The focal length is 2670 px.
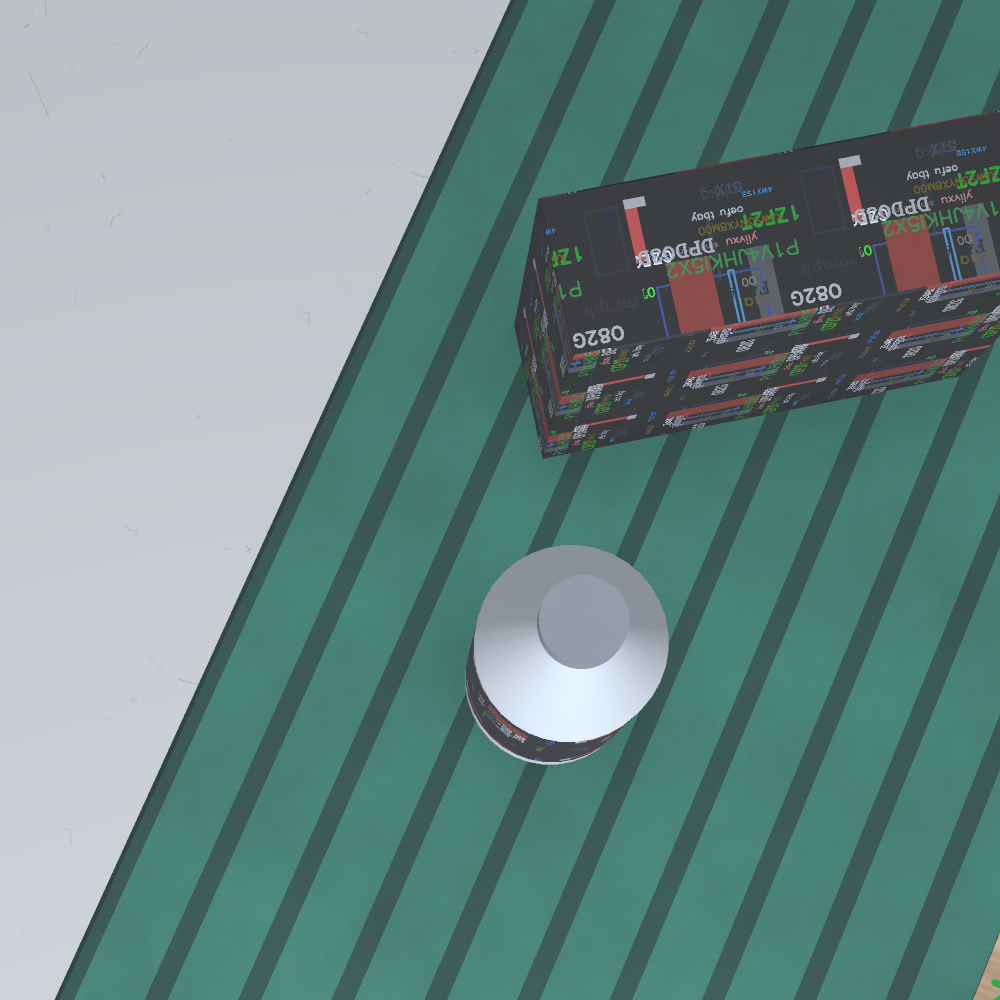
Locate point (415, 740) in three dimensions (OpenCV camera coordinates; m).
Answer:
(-0.034, 0.097, 1.077)

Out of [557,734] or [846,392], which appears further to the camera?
[846,392]

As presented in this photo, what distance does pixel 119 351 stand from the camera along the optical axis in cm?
172.8

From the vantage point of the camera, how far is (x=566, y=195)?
3.010 ft

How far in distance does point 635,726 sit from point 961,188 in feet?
0.903

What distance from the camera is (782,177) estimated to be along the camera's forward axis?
92.1cm

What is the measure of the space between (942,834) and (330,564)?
0.888ft

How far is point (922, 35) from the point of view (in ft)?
3.722

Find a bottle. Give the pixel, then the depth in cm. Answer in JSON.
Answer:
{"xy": [564, 653], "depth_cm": 88.2}

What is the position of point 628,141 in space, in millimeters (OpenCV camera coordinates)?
(54, -150, 1122)

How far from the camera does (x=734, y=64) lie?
3.705 ft

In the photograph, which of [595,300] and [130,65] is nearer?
[595,300]

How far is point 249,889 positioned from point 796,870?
21.9 centimetres

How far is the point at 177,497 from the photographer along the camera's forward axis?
1714mm

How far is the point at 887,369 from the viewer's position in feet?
3.471

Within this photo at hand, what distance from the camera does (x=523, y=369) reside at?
3.622 feet

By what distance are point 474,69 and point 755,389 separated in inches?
30.54

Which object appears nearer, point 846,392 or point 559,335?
point 559,335
